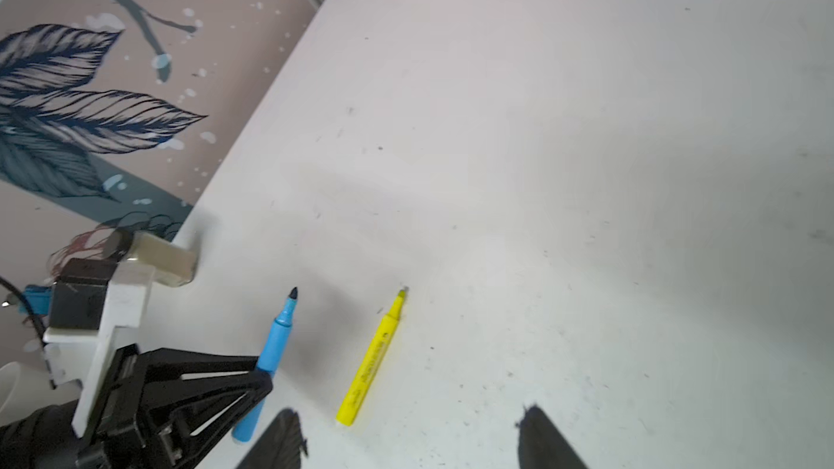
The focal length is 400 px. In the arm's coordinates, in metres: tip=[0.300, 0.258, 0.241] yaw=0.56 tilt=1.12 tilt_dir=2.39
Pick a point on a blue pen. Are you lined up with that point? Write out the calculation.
Blue pen: pixel (283, 322)
Spot straight below the gripper: (565, 460)
Error right in the image: about -0.166 m
Error up in the image: about 0.083 m
Image right, in the arm's axes = (cos(yaw), sin(yaw)) = (cos(0.56), sin(0.56)) = (0.847, 0.531)
Image up, in the arm's axes = (-sin(yaw), cos(yaw)) = (-0.531, 0.847)
Move = error right * image right + error up * image up = -0.166 * (0.847, 0.531) + 0.083 * (-0.531, 0.847) = (-0.185, -0.018) m
New position = tip + move = (0.300, 0.258) + (-0.185, -0.018) = (0.115, 0.240) m
Length of the move = sqrt((-0.185)^2 + (-0.018)^2) = 0.186 m
Lined up (within 0.02 m)? 0.186 >= 0.02, so no
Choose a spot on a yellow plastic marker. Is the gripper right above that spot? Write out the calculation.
Yellow plastic marker: pixel (346, 415)
Spot straight below the gripper: (565, 460)
Error right in the image: about -0.175 m
Error up in the image: about 0.035 m
Image right, in the arm's axes = (cos(yaw), sin(yaw)) = (cos(0.56), sin(0.56)) = (0.847, 0.531)
Image up, in the arm's axes = (-sin(yaw), cos(yaw)) = (-0.531, 0.847)
Move = error right * image right + error up * image up = -0.175 * (0.847, 0.531) + 0.035 * (-0.531, 0.847) = (-0.167, -0.063) m
New position = tip + move = (0.300, 0.258) + (-0.167, -0.063) = (0.133, 0.195) m
Length of the move = sqrt((-0.167)^2 + (-0.063)^2) = 0.178 m
Lined up (within 0.02 m)? 0.178 >= 0.02, so no
